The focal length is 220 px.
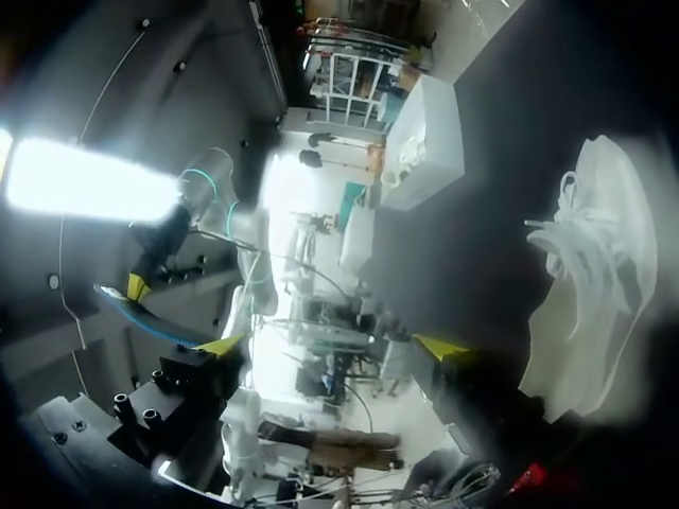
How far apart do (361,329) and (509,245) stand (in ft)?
7.595

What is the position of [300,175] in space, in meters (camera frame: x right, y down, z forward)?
(-0.705, -1.784, 4.729)

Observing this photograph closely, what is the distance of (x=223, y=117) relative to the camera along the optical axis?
122.88 inches

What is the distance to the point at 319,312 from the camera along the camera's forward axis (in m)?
4.454

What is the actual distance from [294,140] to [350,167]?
1503 mm

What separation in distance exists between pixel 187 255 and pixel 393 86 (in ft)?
14.358

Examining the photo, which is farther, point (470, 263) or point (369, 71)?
point (369, 71)

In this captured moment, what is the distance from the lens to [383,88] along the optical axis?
2.950m

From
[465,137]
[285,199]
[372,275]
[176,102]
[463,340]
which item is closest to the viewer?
[463,340]

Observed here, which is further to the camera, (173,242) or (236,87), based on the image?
(236,87)

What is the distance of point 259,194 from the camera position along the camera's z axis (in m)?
4.718

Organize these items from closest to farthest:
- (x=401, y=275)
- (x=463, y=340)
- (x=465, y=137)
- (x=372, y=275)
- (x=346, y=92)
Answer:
(x=463, y=340) → (x=465, y=137) → (x=401, y=275) → (x=372, y=275) → (x=346, y=92)

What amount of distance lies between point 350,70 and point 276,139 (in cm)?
246.9

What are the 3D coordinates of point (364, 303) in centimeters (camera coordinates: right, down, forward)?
(48.1, 72.4, 330.7)

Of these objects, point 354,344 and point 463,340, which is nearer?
point 463,340

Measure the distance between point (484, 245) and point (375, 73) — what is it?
3.864 meters

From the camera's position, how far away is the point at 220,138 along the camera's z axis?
3.317m

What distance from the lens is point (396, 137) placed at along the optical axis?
649 millimetres

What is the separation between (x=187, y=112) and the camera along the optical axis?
7.247 ft

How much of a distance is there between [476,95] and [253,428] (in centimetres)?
102.9

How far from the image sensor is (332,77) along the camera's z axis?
289.0 centimetres

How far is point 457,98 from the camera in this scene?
15.47 inches

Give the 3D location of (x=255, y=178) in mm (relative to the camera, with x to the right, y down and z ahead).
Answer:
(-1775, -1771, 4722)
